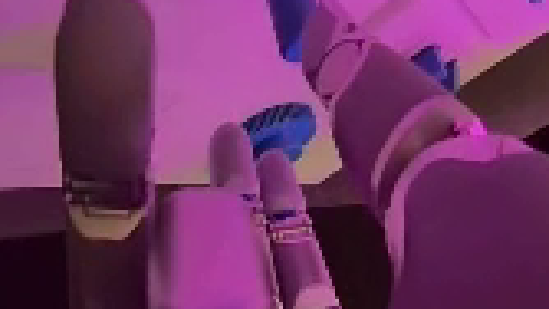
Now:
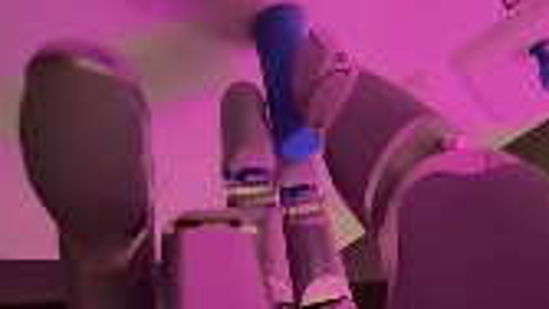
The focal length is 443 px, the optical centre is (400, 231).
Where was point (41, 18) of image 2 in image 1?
out of view
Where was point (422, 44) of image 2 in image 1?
out of view
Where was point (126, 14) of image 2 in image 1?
out of view
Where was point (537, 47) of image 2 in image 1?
out of view
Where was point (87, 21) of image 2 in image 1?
out of view
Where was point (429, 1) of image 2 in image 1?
out of view
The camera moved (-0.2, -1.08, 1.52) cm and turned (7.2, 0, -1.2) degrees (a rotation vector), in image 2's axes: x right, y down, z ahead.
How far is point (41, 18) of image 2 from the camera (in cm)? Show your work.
Same point in image 1: out of view, so can't triangulate
Depth ≈ 9.5 cm
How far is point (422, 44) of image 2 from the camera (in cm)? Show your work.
Same point in image 1: out of view, so can't triangulate
Depth ≈ 19.2 cm
